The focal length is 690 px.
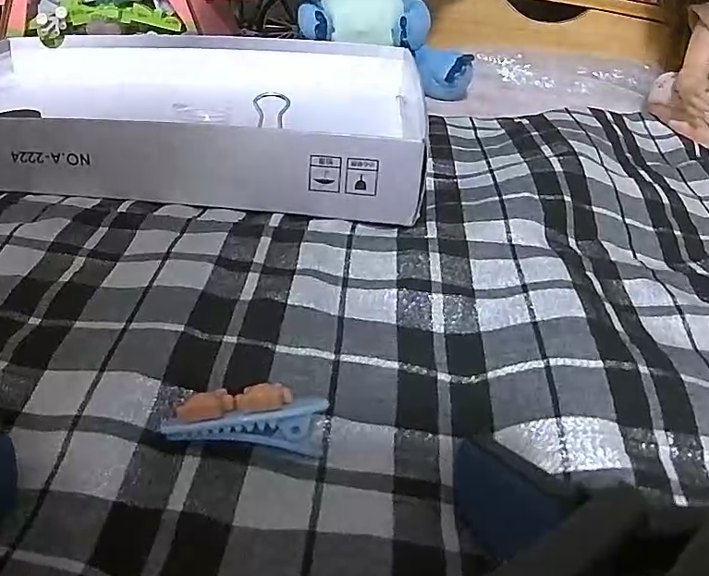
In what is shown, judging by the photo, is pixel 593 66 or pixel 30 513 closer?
pixel 30 513

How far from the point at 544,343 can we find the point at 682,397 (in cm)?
4.5

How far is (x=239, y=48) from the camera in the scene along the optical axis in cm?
45.2

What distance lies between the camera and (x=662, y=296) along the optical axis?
0.774 feet

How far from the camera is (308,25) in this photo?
47.8cm

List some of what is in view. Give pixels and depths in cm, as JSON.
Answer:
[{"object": "hair clip", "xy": [245, 415], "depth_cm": 15.7}, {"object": "white box", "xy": [118, 164], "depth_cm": 26.2}]

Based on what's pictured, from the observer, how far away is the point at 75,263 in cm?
22.4

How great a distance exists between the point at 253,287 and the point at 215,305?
17mm

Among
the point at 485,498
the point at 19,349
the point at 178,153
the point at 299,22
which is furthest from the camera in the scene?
the point at 299,22

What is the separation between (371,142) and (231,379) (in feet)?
0.38

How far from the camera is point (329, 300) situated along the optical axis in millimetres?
218

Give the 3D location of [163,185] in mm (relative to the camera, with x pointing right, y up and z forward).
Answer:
(-76, 41, 265)

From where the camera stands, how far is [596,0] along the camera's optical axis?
0.54 meters

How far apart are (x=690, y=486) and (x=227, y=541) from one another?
11.4 centimetres

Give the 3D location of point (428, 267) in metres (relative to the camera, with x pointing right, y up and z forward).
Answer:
(0.026, 0.007, 0.240)

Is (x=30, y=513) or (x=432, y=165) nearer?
(x=30, y=513)

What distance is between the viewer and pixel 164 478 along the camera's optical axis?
5.75 inches

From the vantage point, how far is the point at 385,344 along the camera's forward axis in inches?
7.92
